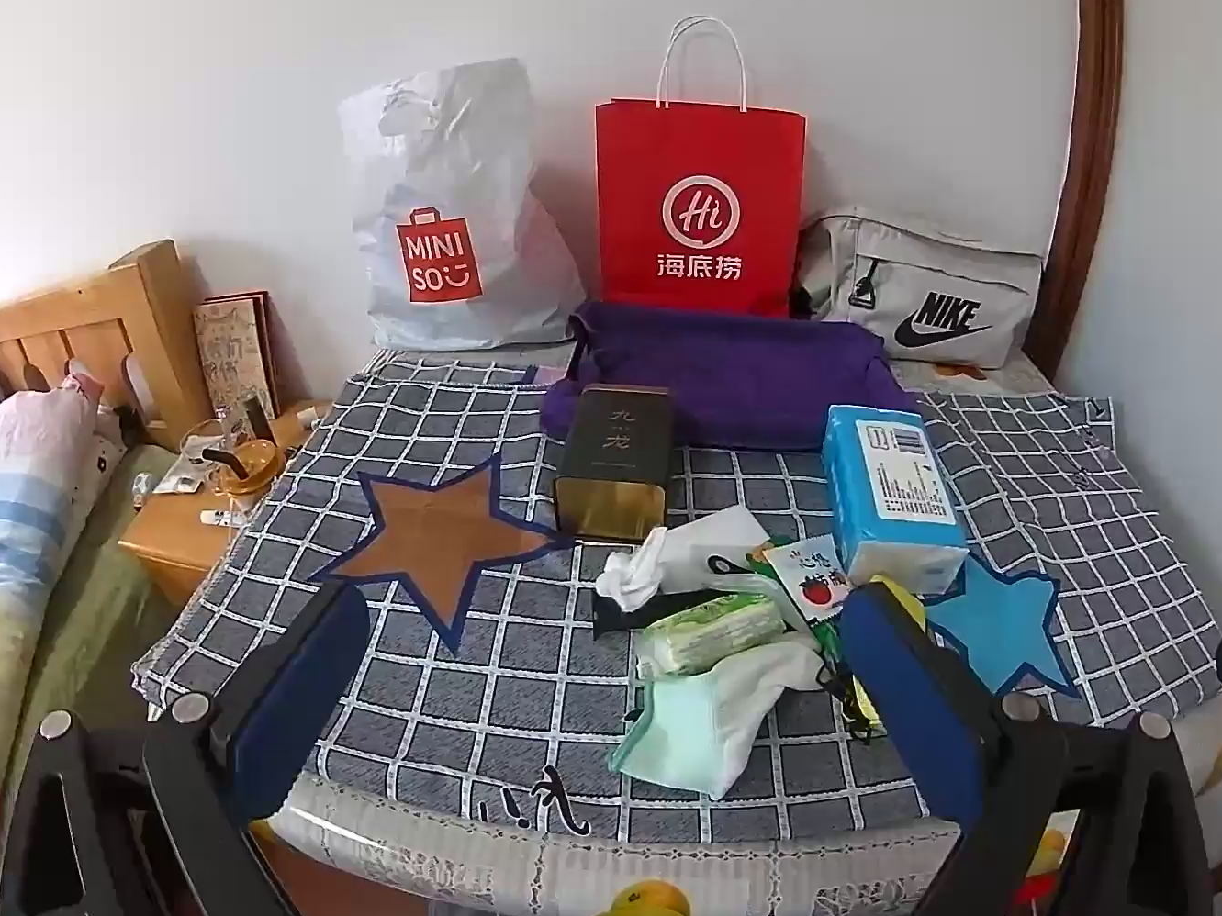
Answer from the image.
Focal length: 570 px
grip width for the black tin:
3.1 inches
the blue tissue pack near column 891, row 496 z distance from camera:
14.6 inches
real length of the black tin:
5.0 inches
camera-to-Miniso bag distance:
20.8 inches
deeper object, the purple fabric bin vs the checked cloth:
the purple fabric bin
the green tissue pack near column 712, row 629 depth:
11.3 inches
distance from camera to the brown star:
16.4 inches
